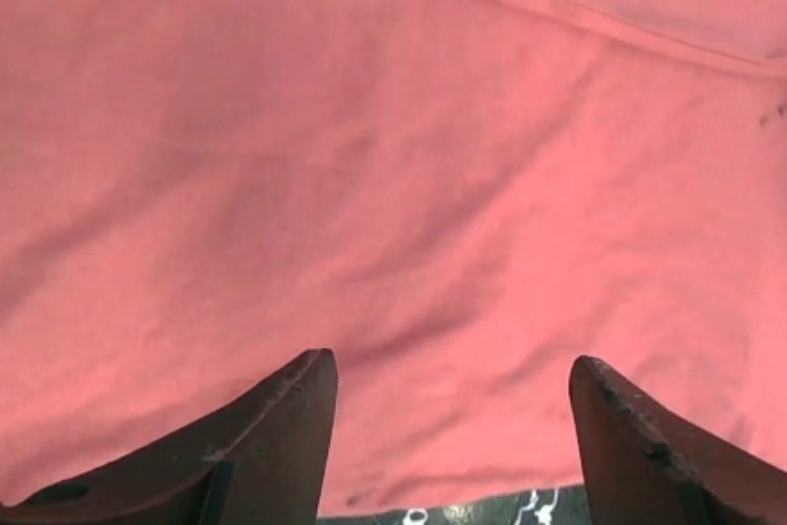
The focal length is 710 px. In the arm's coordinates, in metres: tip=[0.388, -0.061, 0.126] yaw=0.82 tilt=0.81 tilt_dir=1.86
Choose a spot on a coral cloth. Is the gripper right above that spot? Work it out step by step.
Coral cloth: pixel (468, 116)
Where the gripper would land: (306, 281)
Error right in the picture: about 0.062 m
Error up in the picture: about 0.058 m
Picture right, in the arm's axes = (cos(yaw), sin(yaw)) = (cos(0.82), sin(0.82)) = (0.682, 0.731)
Picture up, in the arm's axes = (-sin(yaw), cos(yaw)) = (-0.731, 0.682)
Move = error right * picture right + error up * picture up = 0.062 * (0.682, 0.731) + 0.058 * (-0.731, 0.682) = (0.000, 0.085) m
Goal = tip + move = (0.388, -0.061) + (0.000, 0.085) = (0.388, 0.024) m
Length of the move = sqrt(0.000^2 + 0.085^2) = 0.085 m
Lined up (within 0.02 m)? 0.085 >= 0.02, so no
